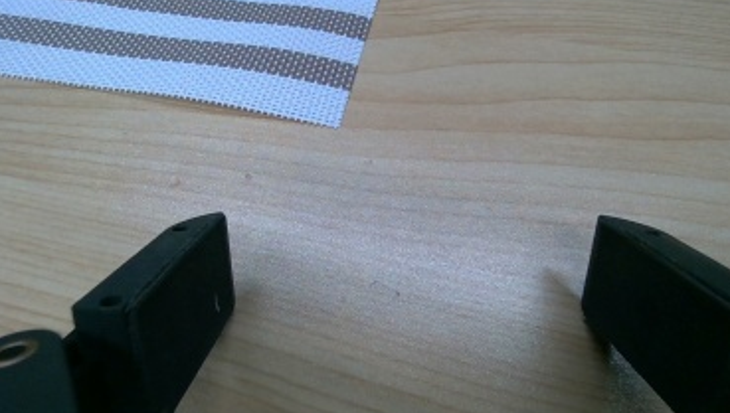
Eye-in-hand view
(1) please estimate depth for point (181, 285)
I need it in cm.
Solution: It's about 6.8 centimetres away.
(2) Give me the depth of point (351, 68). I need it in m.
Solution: I'd say 0.137 metres.
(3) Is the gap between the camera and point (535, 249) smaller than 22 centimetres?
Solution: Yes
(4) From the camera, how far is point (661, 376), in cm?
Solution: Somewhere near 6.8 centimetres.
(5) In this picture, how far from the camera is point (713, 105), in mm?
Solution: 131 millimetres, roughly.
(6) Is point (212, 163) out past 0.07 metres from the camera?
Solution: Yes
